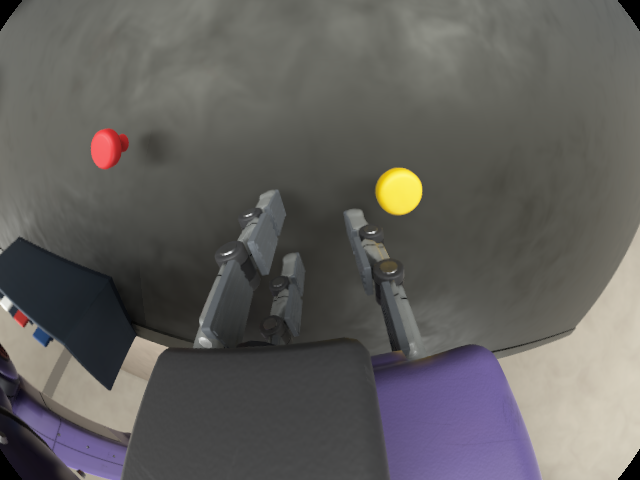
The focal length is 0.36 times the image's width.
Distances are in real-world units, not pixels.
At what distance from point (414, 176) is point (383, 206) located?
0.03 m

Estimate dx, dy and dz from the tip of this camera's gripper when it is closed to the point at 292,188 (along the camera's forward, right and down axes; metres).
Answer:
(0.019, -0.021, -0.042)

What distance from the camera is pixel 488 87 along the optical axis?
12.5cm

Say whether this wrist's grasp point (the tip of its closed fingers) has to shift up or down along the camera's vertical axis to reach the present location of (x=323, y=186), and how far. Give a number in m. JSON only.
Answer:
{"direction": "up", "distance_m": 0.043}

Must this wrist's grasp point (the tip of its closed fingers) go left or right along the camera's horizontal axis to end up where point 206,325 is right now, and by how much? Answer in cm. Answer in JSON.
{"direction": "left", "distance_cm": 3.5}

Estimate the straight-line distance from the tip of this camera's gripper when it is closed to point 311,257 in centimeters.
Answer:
5.6

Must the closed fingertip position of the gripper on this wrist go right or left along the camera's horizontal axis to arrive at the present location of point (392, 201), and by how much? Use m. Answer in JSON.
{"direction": "right", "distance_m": 0.044}

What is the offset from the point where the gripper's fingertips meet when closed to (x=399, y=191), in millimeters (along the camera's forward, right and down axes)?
(-24, 48, -31)

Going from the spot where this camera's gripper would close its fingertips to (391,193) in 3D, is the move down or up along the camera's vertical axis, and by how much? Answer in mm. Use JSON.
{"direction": "up", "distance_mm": 30}

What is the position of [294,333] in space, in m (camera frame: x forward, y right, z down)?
(0.136, -0.016, 0.059)

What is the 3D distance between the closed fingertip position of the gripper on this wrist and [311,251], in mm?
52

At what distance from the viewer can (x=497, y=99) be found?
0.426ft

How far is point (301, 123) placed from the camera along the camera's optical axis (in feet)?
0.48

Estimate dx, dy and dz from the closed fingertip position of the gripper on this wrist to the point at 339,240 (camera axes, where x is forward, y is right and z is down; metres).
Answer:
(0.045, 0.017, -0.002)

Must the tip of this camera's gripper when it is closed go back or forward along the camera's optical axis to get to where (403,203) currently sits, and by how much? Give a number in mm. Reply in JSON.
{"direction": "back", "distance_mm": 19}

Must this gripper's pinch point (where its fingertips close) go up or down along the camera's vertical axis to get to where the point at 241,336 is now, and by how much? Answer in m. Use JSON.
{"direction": "down", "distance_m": 0.033}

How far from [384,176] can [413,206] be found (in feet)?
0.09

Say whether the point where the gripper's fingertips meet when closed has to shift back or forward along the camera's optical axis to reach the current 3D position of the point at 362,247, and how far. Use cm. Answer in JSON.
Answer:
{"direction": "back", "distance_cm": 3.1}

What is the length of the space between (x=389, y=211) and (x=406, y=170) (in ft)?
0.09

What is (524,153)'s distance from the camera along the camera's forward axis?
0.15m
